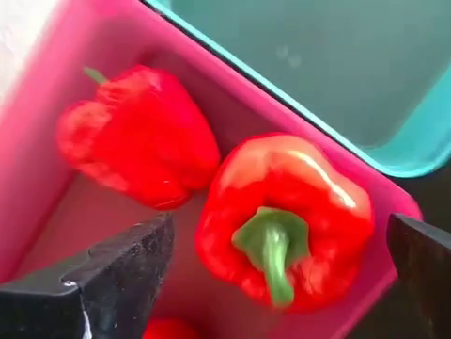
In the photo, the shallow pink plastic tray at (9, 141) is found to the left of the gripper.
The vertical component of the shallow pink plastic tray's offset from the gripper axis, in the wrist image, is 1.6 cm up.
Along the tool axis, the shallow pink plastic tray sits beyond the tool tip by 6.2 cm.
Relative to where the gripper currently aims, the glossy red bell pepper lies 0.1 cm to the left and 0.3 cm up.
